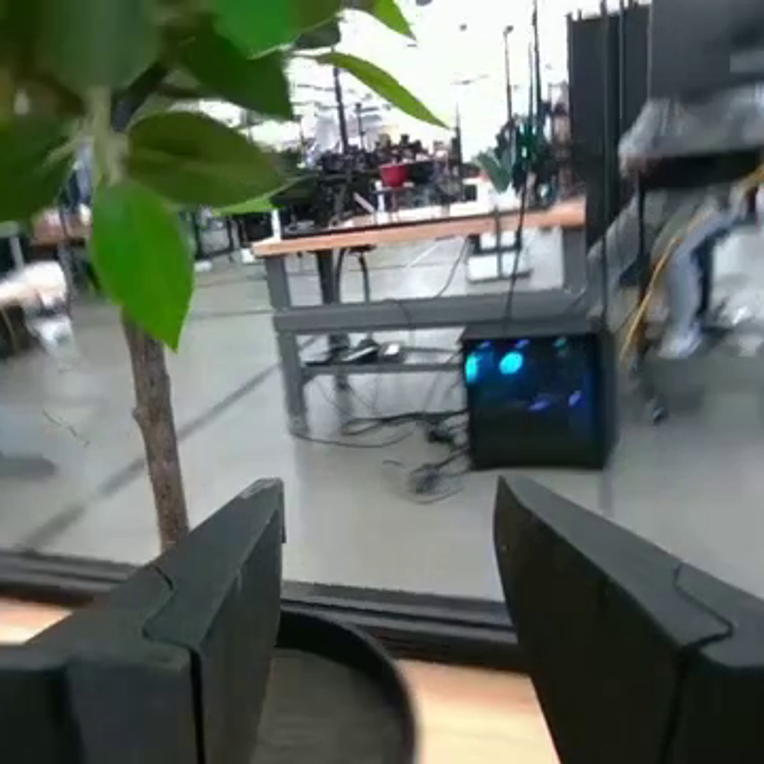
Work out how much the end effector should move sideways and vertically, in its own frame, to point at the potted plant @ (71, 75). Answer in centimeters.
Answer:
left: 5.8 and up: 6.6
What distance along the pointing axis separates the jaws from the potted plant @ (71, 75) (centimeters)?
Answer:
4.6
